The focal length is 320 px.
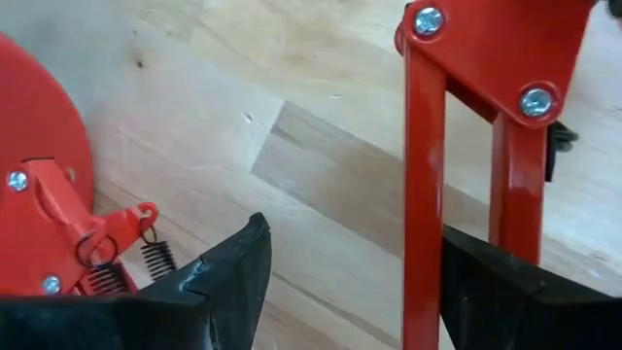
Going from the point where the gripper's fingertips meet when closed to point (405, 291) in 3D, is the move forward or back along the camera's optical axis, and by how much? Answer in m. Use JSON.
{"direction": "back", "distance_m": 0.025}

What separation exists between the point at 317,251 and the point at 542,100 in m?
0.123

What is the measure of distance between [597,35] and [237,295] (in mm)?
178

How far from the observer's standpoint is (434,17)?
0.244 feet

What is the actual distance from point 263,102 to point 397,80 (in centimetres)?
7.1

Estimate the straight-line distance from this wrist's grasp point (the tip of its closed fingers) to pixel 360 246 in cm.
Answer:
5.8

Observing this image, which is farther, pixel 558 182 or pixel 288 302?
pixel 288 302

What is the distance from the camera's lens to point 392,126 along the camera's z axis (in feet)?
0.513

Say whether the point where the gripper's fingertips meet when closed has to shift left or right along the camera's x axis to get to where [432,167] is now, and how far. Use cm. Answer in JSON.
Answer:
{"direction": "right", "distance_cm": 1.9}

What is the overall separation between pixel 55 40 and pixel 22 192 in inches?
5.22

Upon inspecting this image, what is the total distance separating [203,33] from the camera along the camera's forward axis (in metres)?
0.175

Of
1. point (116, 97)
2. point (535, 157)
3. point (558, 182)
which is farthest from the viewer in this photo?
point (116, 97)

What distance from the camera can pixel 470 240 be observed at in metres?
0.084

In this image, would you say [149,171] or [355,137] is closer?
[355,137]

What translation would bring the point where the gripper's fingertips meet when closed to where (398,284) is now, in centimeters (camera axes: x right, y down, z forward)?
(3.1, 3.6, 5.1)

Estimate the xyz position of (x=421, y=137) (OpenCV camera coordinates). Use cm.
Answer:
(2.6, -1.0, 7.9)

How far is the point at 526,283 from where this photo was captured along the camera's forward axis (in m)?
0.062

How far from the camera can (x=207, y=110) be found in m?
0.177

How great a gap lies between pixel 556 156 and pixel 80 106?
26.6cm

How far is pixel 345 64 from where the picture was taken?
16.0 centimetres

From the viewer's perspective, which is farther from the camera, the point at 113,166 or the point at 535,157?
the point at 113,166

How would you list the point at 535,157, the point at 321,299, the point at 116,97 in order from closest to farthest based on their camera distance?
1. the point at 535,157
2. the point at 321,299
3. the point at 116,97

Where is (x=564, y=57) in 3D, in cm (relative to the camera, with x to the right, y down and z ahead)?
(5.8, -2.8, 7.3)

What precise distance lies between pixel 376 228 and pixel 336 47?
9.5cm

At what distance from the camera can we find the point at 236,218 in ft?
0.580

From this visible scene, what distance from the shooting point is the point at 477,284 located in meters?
0.072

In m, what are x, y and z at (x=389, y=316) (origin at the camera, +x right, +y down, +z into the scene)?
(0.037, 0.072, 0.162)
